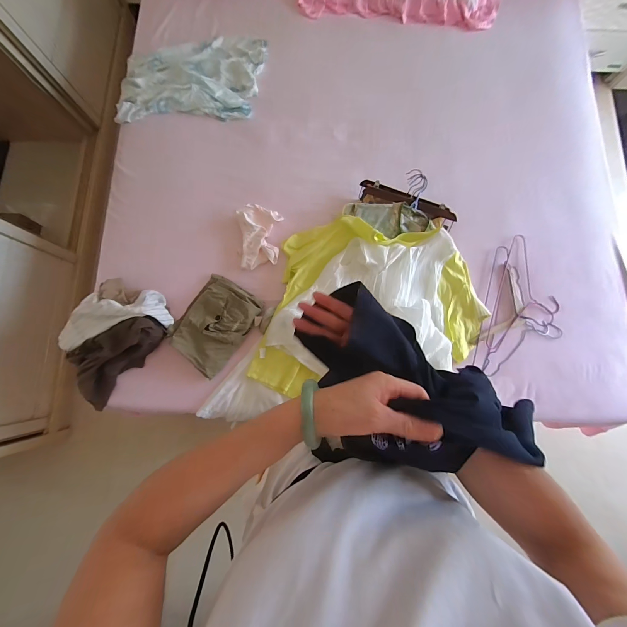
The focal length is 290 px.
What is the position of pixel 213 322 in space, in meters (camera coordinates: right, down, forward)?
(-0.307, 0.027, 0.882)

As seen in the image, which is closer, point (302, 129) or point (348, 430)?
point (348, 430)

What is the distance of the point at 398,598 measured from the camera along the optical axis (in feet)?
0.604

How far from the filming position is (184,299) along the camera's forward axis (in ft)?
3.392

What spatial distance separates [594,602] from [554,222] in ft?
3.694

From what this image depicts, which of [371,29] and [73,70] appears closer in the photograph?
[371,29]

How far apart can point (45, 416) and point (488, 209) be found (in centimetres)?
189.5

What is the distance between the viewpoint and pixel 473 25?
110.5 cm

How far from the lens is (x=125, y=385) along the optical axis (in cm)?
91.7

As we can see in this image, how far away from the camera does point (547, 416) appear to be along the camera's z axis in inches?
36.76

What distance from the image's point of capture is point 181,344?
875 mm

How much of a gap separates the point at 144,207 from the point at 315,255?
66.0 centimetres

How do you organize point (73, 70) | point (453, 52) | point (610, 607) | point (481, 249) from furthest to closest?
1. point (73, 70)
2. point (453, 52)
3. point (481, 249)
4. point (610, 607)

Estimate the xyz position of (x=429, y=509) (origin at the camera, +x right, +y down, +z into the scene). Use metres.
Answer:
(0.107, 0.181, 0.266)

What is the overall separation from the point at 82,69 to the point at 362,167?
1.458m

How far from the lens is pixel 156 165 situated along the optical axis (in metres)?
1.041

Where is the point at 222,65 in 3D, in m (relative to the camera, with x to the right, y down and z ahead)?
(-0.338, -0.916, 1.059)

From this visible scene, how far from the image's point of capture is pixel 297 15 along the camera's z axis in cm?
113.1

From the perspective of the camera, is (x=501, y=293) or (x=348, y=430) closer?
(x=348, y=430)

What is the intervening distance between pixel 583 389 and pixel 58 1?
2495mm

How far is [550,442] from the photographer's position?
1374 mm

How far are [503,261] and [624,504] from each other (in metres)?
1.338

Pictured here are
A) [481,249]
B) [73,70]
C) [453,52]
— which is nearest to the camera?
[481,249]
